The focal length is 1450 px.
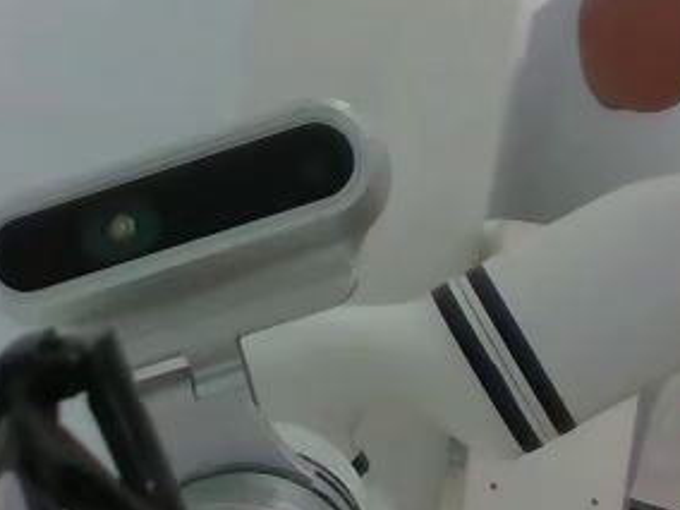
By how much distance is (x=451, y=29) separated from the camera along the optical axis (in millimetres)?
1918

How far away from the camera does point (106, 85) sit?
0.727 meters

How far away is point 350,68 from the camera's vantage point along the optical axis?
1.775 m

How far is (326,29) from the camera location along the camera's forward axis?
174.2cm

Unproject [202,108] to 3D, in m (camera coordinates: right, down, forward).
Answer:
(-0.069, -0.074, 0.730)

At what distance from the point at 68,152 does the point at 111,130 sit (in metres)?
0.024

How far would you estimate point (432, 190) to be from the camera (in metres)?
1.875

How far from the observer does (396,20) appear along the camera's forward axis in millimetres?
1846

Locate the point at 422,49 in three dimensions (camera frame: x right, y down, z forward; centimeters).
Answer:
(10.5, -26.3, 188.2)

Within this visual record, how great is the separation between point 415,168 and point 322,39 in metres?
0.223

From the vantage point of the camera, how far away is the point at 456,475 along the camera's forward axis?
1.860m

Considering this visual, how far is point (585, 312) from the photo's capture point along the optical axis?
17.99 inches

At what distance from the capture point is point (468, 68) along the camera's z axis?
193.5 cm

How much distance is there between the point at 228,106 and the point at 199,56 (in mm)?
29

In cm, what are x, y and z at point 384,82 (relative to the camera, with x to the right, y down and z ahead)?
(5.5, -21.4, 182.3)
